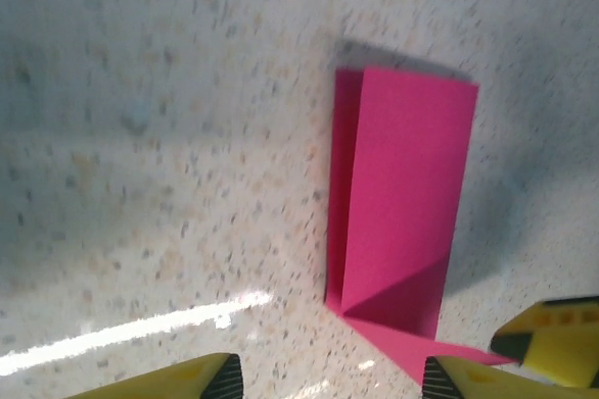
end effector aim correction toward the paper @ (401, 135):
30 mm to the right, 29 mm up.
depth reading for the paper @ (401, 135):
177 mm.
